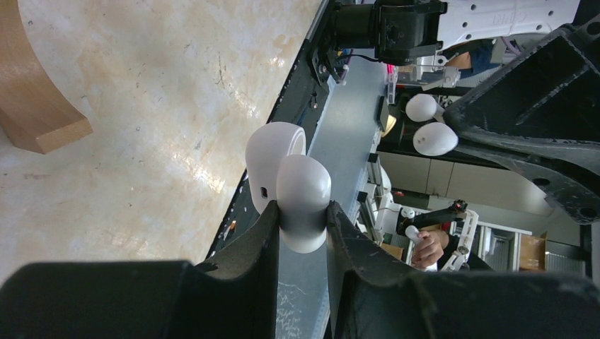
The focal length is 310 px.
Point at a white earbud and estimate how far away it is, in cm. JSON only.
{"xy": [434, 139], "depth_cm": 12.8}
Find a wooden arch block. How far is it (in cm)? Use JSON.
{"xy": [42, 123], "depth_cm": 13.9}
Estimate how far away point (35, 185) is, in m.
0.157
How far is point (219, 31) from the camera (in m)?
0.261
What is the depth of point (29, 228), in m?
0.158
